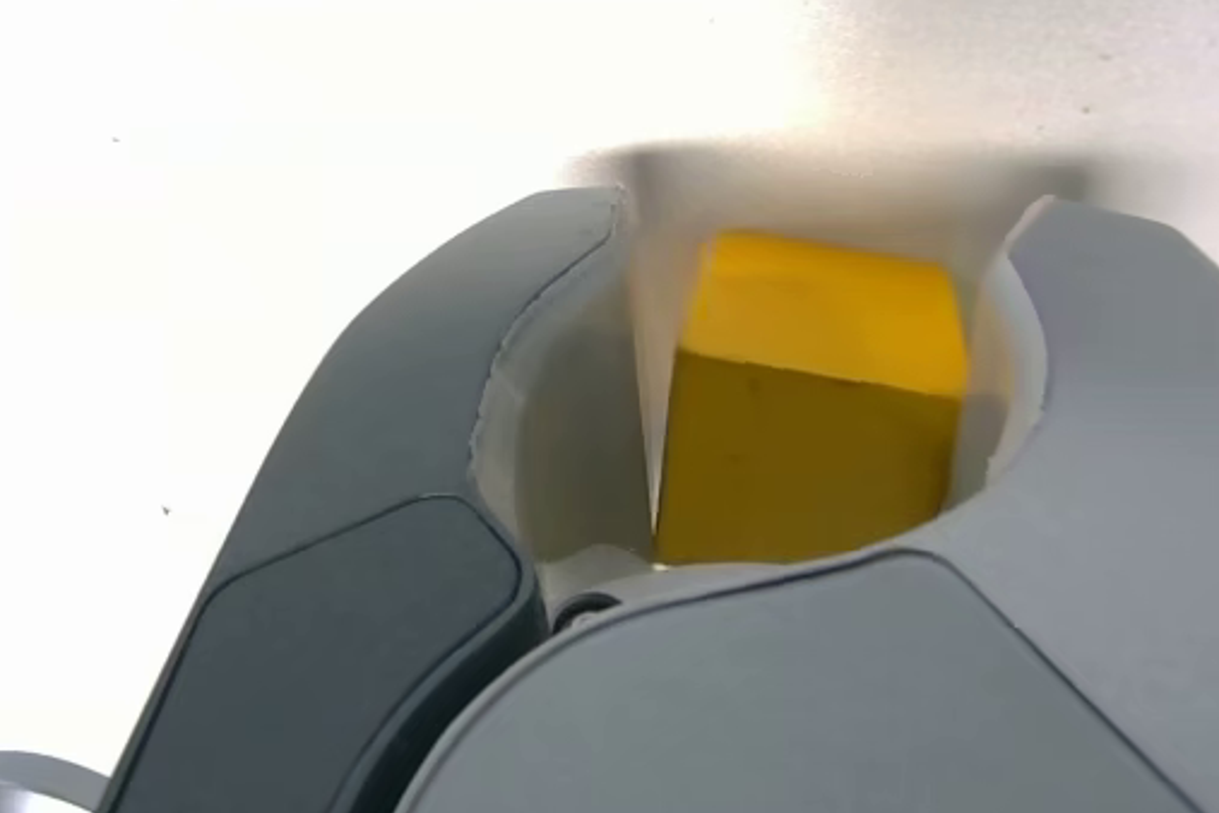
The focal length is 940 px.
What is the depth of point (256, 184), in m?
0.176
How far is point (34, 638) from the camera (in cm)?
26.4
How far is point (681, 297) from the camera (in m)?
0.169
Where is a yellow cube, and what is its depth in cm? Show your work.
Position in the image: (818, 371)
Endpoints: (671, 393), (955, 424)
Size in the image = √((955 - 671)² + (424 - 393)²) = 286 px
Actual size ≈ 3.7 cm
Distance = focal length · actual size / size in the image = 940 · 3.7 / 286 = 12.2 cm
